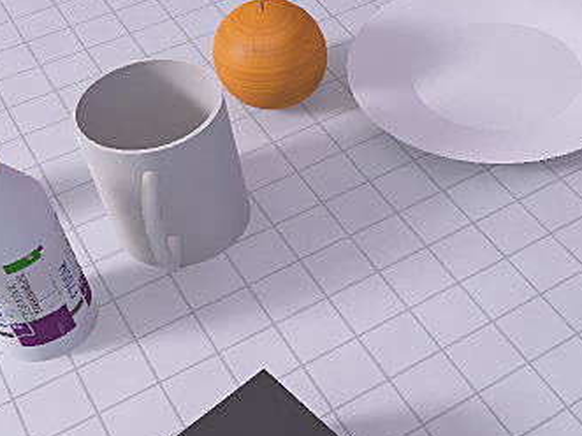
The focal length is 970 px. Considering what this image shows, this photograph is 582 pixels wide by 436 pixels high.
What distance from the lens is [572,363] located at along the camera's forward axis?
551 millimetres

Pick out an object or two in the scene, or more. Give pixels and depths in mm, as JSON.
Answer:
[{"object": "bottle", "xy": [7, 250], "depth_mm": 544}]

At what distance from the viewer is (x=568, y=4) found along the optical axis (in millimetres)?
768

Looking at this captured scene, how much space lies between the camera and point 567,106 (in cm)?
69.8

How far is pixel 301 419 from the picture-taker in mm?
482

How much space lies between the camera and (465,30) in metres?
0.776

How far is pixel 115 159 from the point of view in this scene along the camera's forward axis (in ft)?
1.910

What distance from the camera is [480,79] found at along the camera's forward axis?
0.731 meters

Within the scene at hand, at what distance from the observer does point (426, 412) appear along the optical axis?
1.787 ft
